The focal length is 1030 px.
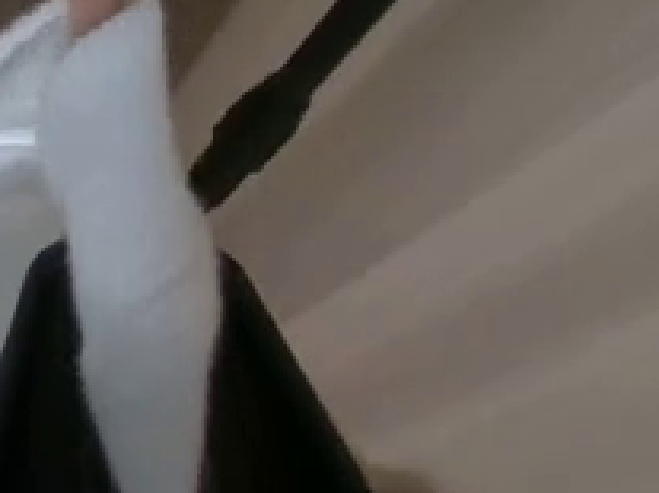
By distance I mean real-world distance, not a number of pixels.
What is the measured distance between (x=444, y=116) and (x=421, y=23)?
8.4 cm

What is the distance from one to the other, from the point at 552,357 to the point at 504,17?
34.9cm

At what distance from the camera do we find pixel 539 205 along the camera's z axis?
855mm

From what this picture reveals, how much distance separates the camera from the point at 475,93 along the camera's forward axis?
801mm

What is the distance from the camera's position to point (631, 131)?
780 mm

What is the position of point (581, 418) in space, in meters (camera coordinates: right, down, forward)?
(0.223, 0.161, 1.025)

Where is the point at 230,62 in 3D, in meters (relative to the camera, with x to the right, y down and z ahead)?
(-0.082, -0.151, 0.859)

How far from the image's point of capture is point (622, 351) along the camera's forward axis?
94.2cm

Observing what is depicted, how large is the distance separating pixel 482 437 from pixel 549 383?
0.428 feet

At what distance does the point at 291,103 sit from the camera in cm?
51.0

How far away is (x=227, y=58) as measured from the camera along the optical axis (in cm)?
85.5

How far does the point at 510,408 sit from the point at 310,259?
24.2cm

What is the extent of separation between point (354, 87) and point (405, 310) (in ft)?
0.825

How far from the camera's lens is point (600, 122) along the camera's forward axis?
782 millimetres

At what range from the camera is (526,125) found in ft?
2.640

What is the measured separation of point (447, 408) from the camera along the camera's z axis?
1091 mm

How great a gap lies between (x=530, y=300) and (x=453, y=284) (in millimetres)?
63

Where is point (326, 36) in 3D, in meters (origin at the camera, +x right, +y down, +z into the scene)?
(-0.003, -0.094, 0.480)
